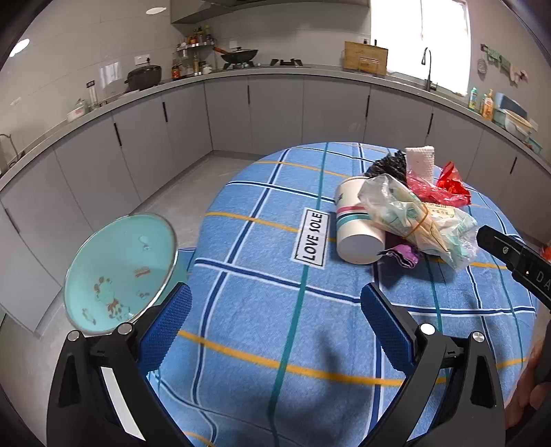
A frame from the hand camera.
In this photo, of the point at [260, 263] and the point at [236, 349], the one closer to the camera is the point at [236, 349].
In the real scene, the point at [93, 251] and the point at [287, 75] are separated by 141.2 cm, point to point.
The camera is separated from the point at [93, 251] by 27.4 cm.
The point at [251, 177] is at a depth of 34.5 cm.
The real-world distance between the point at [267, 271] and the point at [310, 382] is approximately 11.6 cm.
